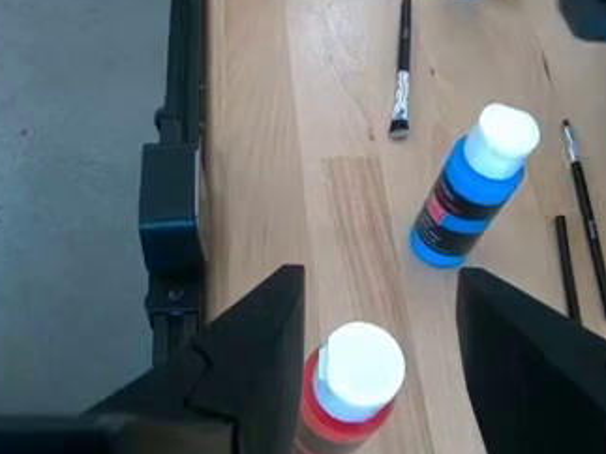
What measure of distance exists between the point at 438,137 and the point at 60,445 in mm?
359

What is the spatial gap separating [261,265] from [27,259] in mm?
972

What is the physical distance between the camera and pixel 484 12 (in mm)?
445

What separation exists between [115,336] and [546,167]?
2.955ft

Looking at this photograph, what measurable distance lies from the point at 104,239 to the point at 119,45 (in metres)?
0.528

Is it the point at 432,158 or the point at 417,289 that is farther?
the point at 432,158

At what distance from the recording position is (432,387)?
294mm

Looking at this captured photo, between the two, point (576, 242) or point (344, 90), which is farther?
point (344, 90)

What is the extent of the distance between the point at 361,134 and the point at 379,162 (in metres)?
0.023

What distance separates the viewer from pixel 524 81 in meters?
0.411

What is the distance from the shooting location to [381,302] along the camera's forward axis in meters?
0.313

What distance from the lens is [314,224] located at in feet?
1.091

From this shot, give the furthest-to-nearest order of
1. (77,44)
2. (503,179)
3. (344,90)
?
(77,44) > (344,90) > (503,179)

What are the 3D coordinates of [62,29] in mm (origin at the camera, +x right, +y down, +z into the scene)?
(-575, -476, 1462)

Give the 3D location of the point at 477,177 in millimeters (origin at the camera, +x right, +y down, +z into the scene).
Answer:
(77, -22, 264)

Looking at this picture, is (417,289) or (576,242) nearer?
(417,289)

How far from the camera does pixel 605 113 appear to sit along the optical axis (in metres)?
0.404

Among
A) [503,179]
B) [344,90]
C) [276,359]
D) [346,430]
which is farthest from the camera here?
[344,90]

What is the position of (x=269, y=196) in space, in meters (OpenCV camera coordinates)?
(-0.018, -0.018, 0.338)

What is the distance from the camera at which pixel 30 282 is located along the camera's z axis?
3.721 feet

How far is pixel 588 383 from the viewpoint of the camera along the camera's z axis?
0.065 meters

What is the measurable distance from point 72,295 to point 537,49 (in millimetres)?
946

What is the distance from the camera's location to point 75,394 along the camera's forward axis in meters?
1.043
